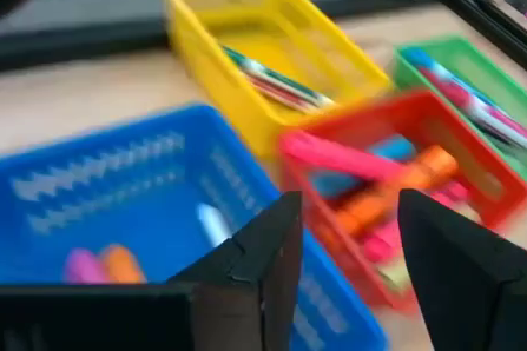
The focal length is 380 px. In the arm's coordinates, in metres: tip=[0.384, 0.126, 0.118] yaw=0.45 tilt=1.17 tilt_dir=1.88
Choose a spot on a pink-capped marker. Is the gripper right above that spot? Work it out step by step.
Pink-capped marker: pixel (321, 152)
Going straight down, the gripper lands at: (263, 347)
Error right in the picture ≈ 0.010 m
Error up in the picture ≈ 0.084 m
Picture right, in the arm's axes = (cos(yaw), sin(yaw)) = (cos(0.45), sin(0.45)) = (0.900, 0.435)
Picture up, in the arm's axes = (-sin(yaw), cos(yaw)) = (-0.435, 0.900)
Move = error right · picture right + error up · picture up = 0.010 · (0.900, 0.435) + 0.084 · (-0.435, 0.900) = (-0.028, 0.080) m
Target = tip + move = (0.384, 0.126) + (-0.028, 0.080) = (0.356, 0.206) m
Distance to move = √((-0.028)² + 0.080²) = 0.085 m
Lined up (within 0.02 m)? 0.085 ≥ 0.02, so no
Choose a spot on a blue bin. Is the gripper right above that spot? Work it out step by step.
Blue bin: pixel (109, 187)
Going straight down, the gripper lands at: (263, 347)
Error right in the picture ≈ -0.094 m
Error up in the picture ≈ 0.059 m
Picture right, in the arm's axes = (cos(yaw), sin(yaw)) = (cos(0.45), sin(0.45)) = (0.900, 0.435)
Picture up, in the arm's axes = (-sin(yaw), cos(yaw)) = (-0.435, 0.900)
Move = error right · picture right + error up · picture up = -0.094 · (0.900, 0.435) + 0.059 · (-0.435, 0.900) = (-0.110, 0.012) m
Target = tip + move = (0.384, 0.126) + (-0.110, 0.012) = (0.274, 0.138) m
Distance to move = √((-0.110)² + 0.012²) = 0.111 m
Lined up (within 0.02 m)? 0.111 ≥ 0.02, so no
